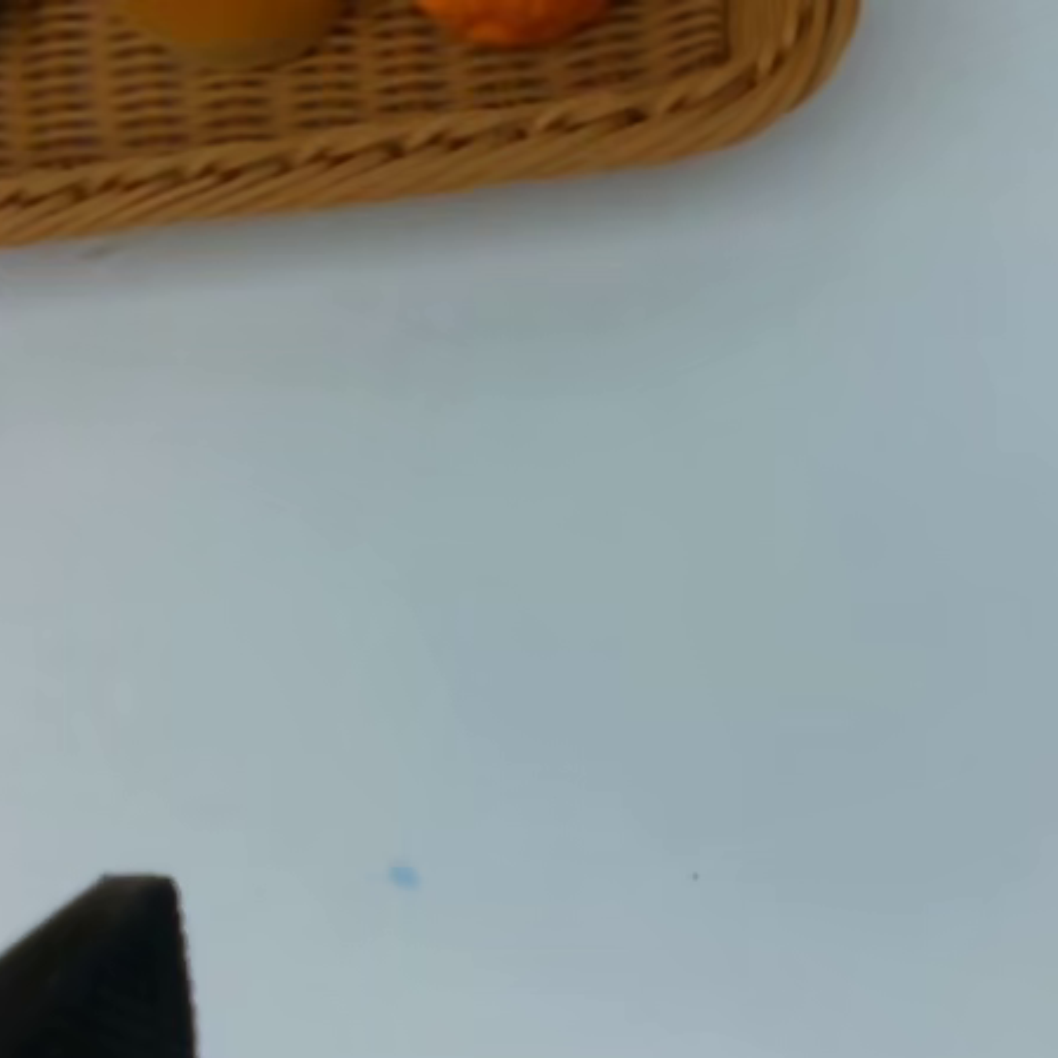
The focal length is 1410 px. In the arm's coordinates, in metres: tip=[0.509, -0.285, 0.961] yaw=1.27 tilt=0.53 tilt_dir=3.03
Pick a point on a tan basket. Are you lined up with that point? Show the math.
Tan basket: at (55, 128)
Going straight down, the gripper lands at: (744, 818)
Gap right in the picture ≈ -0.185 m
Gap up in the picture ≈ 0.190 m
Picture right, in the arm's axes = (cos(yaw), sin(yaw)) = (cos(1.27), sin(1.27)) = (0.296, 0.955)
Picture up, in the arm's axes = (-sin(yaw), cos(yaw)) = (-0.955, 0.296)
Move = gap right × picture right + gap up × picture up = -0.185 × (0.296, 0.955) + 0.190 × (-0.955, 0.296) = (-0.236, -0.120) m
Goal = tip + move = (0.509, -0.285) + (-0.236, -0.120) = (0.273, -0.405) m
Distance to move = √((-0.236)² + (-0.120)²) = 0.265 m
Lined up (within 0.02 m)? 0.265 ≥ 0.02, so no
